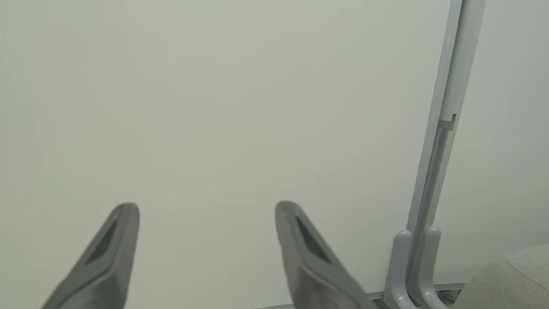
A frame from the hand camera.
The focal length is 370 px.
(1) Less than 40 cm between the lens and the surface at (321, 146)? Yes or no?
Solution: No
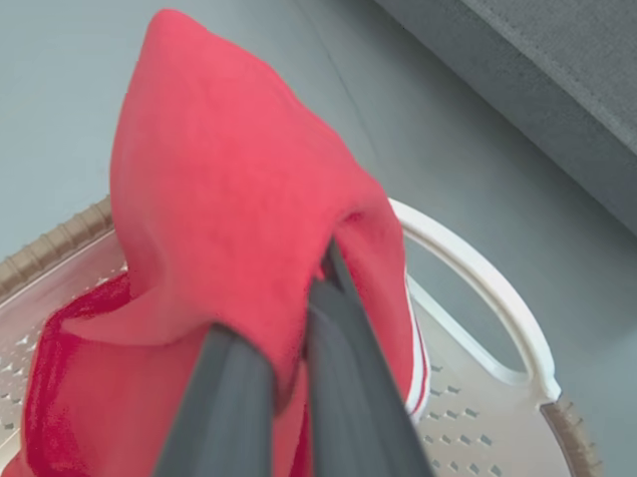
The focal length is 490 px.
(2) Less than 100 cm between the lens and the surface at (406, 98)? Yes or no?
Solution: Yes
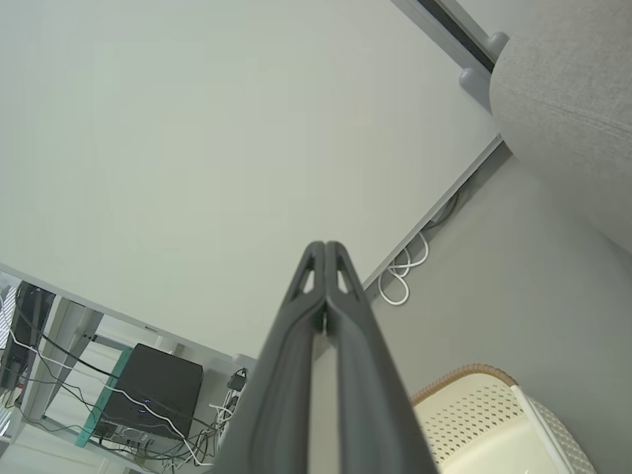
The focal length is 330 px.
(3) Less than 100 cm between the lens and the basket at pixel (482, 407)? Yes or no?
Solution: Yes
